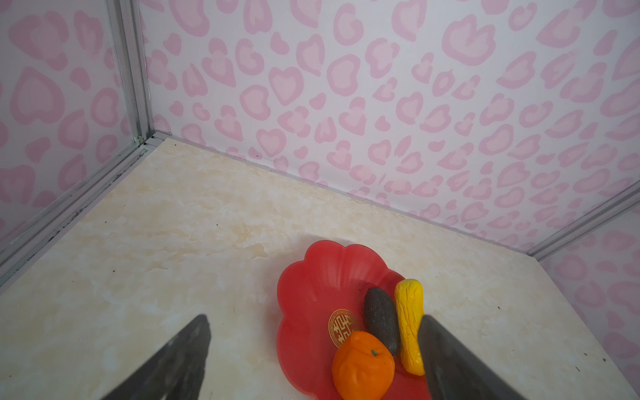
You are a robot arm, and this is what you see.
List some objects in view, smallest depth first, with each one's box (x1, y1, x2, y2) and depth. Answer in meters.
1. orange persimmon: [332, 331, 395, 400], 0.261 m
2. dark brown oval fruit: [364, 287, 401, 357], 0.338 m
3. red flower-shaped plate: [277, 240, 431, 400], 0.379 m

